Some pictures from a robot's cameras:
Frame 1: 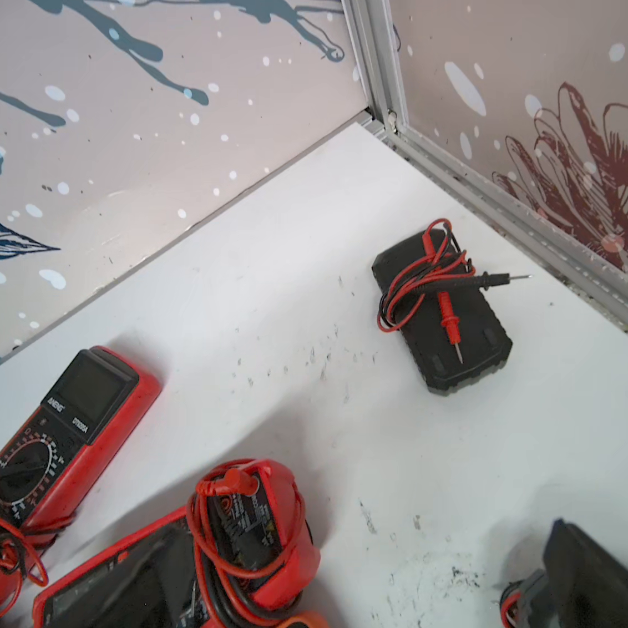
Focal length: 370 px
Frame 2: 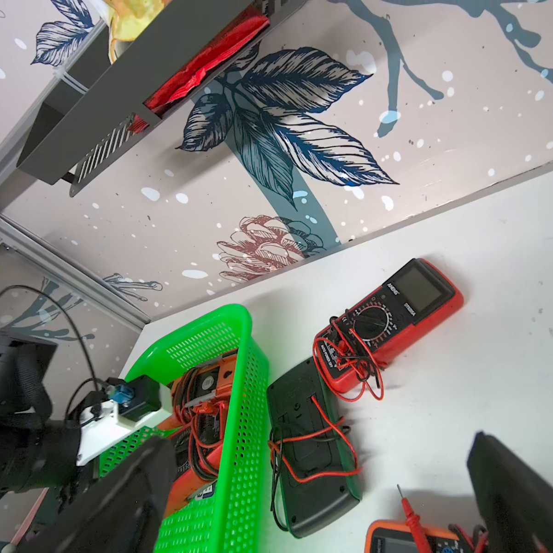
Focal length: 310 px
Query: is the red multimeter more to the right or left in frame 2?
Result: right
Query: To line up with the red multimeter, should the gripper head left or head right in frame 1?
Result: left
